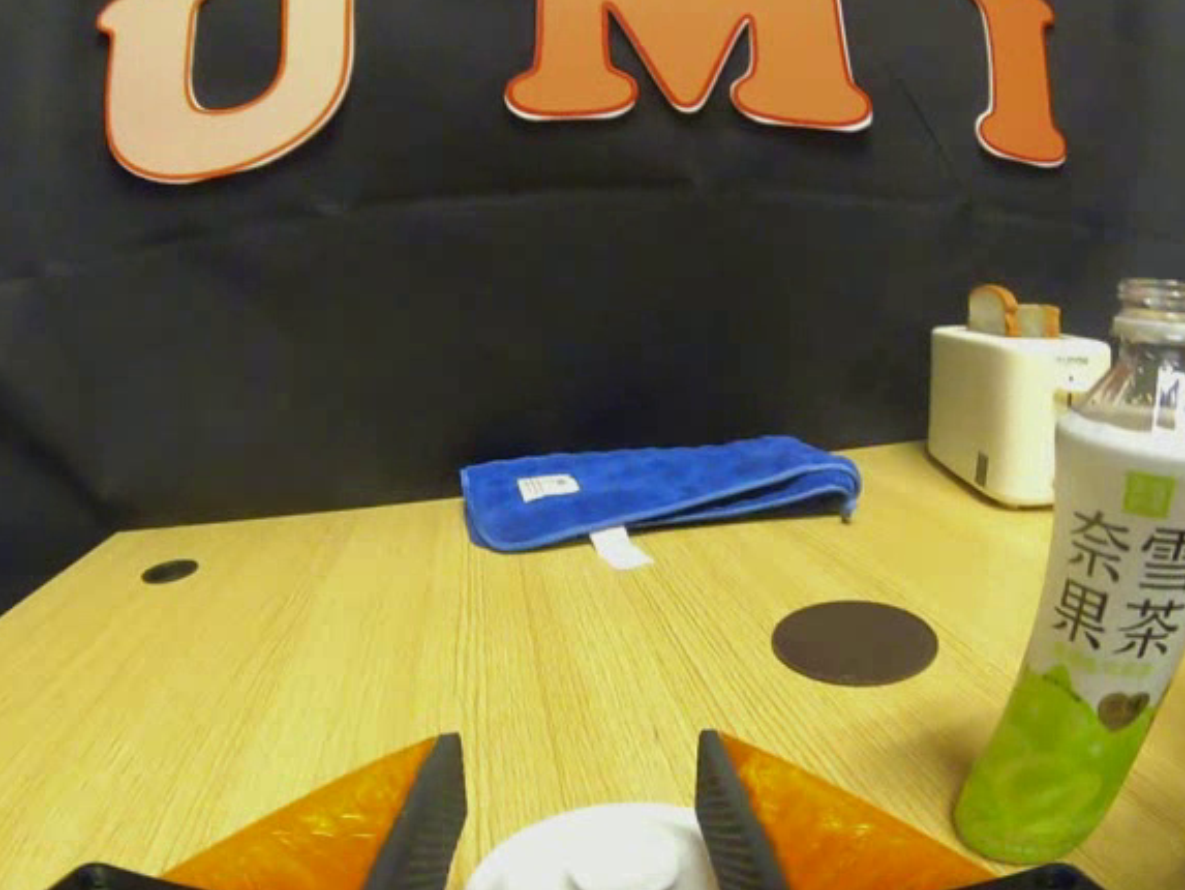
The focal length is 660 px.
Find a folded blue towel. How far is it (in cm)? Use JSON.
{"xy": [658, 485], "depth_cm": 60.2}
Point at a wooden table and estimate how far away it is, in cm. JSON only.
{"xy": [245, 688], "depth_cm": 34.7}
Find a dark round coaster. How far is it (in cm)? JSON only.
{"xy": [855, 642], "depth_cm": 35.1}
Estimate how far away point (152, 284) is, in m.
0.535
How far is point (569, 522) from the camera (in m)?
0.573
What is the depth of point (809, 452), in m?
0.598
